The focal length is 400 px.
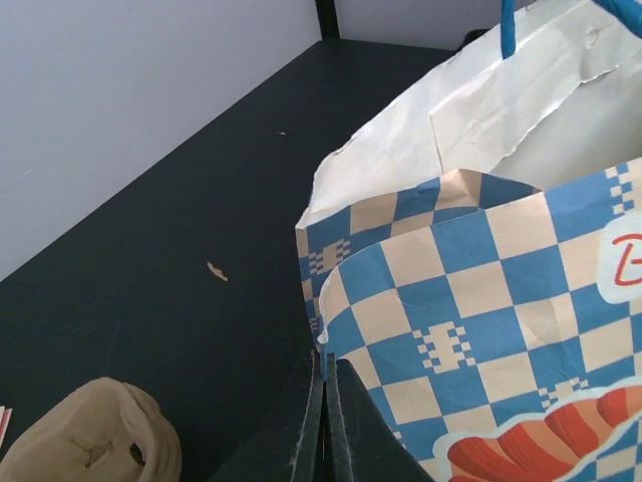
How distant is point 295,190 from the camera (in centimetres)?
51.3

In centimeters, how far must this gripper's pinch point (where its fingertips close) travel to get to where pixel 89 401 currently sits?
27.4

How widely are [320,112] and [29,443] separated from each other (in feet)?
1.756

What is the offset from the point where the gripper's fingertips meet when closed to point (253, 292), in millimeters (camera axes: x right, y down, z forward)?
(-73, 18, 321)

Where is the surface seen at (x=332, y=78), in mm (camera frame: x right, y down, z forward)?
(19, -292, 695)

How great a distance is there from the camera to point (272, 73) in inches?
30.82

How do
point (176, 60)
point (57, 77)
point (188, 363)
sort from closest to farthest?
point (188, 363) < point (57, 77) < point (176, 60)

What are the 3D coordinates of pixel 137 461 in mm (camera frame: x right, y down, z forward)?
(-138, 163, 292)

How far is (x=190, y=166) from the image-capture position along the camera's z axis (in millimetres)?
604

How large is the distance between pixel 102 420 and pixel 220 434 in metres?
0.090

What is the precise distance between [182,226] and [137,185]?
148 millimetres

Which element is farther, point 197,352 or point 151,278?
point 151,278

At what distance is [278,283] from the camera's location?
1.371 feet

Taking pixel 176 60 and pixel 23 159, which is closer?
pixel 23 159

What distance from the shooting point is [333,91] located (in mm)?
664

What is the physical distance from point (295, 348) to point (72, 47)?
0.479 m

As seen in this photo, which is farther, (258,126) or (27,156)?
(258,126)

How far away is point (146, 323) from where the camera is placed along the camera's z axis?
1.374ft

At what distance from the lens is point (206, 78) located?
0.672 meters

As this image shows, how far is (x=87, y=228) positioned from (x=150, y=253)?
0.456ft

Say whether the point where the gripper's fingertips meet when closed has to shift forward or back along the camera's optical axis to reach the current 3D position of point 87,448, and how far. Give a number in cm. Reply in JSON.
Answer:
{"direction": "forward", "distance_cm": 20.0}

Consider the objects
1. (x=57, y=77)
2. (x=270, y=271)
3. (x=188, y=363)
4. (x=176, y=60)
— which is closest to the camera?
(x=188, y=363)

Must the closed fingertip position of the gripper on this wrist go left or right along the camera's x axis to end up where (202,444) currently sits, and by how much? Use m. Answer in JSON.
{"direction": "left", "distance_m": 0.100}

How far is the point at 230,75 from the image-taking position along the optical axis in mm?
706

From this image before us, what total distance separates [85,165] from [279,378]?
44.0 centimetres

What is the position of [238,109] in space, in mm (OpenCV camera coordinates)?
(-147, -235, 690)

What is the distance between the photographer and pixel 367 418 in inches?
2.47
